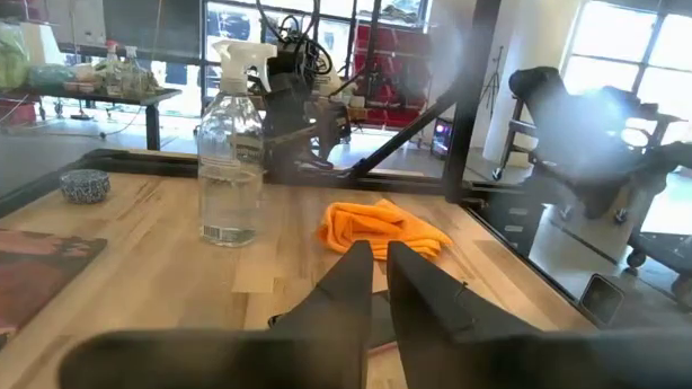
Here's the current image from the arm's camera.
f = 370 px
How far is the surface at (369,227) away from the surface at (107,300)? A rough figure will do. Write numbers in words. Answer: thirty-two centimetres
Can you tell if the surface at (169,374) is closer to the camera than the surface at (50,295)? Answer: yes
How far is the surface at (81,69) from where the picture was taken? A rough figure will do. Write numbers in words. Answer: two hundred eighteen centimetres
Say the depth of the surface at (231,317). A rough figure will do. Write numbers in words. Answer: thirty-five centimetres
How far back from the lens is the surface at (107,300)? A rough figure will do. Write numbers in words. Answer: thirty-six centimetres
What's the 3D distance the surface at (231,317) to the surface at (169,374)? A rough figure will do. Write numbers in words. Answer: thirty-five centimetres
